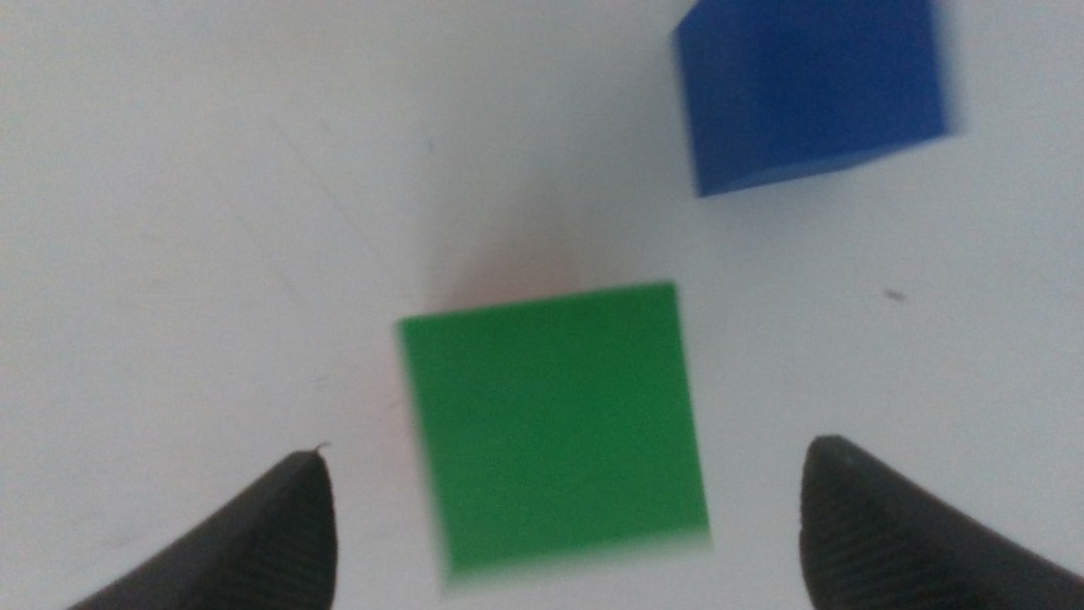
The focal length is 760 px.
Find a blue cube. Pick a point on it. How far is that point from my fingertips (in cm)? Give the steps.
Where the fingertips would meet: at (574, 493), depth ≈ 11.9 cm
Blue cube: at (810, 85), depth ≈ 18.5 cm
Forward = object depth - fingertip depth = 18.5 - 11.9 = 6.6 cm
Right of the fingertips ≈ 5.9 cm
Down from the fingertips ≈ -8.2 cm
Total distance = √(forward² + right² + down²) = √(6.6² + 5.9² + (-8.2)²) = 12.1 cm
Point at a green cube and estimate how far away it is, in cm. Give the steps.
Pixel: (556, 422)
Edge pixels: (424, 451), (690, 407)
Span in the image = √((690 - 424)² + (451 - 407)²) = 270 px
True span ≈ 5.2 cm
Distance = focal length · true span / span in the image = 760 · 5.2 / 270 = 14.6 cm
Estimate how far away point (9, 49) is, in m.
0.213
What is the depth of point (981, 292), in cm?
24.4
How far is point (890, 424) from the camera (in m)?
0.244
